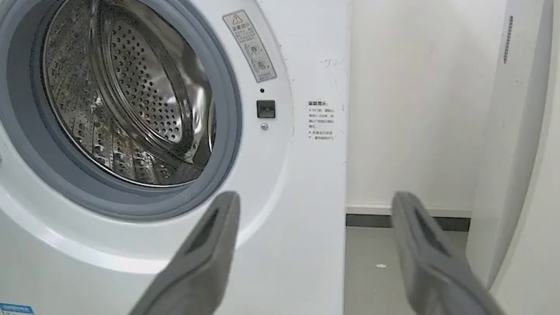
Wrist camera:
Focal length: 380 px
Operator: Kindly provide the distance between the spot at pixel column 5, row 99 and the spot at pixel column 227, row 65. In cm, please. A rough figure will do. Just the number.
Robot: 31
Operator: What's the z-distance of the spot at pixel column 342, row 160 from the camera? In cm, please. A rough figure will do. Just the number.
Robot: 46
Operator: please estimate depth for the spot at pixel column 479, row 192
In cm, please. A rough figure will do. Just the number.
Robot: 81
